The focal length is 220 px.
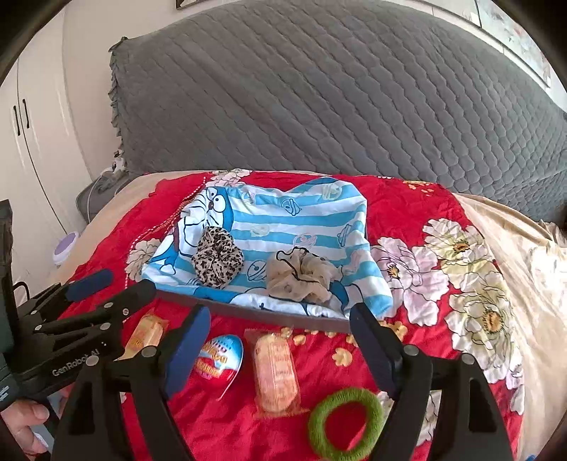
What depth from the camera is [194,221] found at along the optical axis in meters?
0.352

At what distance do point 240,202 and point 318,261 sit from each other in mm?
215

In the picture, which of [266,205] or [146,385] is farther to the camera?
[266,205]

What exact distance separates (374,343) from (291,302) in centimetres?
15.3

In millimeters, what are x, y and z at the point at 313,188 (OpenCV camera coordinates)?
(55, -104, 371)

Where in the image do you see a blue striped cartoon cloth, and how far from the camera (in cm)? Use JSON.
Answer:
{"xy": [284, 220], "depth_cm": 38.4}

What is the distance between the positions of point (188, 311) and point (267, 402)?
0.166m

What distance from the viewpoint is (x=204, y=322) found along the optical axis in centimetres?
10.7

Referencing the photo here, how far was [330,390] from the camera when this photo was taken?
0.187 m

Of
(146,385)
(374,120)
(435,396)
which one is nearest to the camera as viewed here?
(146,385)

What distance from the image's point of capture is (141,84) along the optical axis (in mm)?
457

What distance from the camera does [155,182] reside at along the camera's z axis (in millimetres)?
574

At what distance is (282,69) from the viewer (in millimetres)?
421

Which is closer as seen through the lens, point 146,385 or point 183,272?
point 146,385

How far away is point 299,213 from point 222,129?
1.265ft

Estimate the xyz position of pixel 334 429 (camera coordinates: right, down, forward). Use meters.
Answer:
(0.051, 0.177, 0.152)

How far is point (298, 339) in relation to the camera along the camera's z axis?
0.236 m

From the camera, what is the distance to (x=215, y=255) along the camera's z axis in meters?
0.310
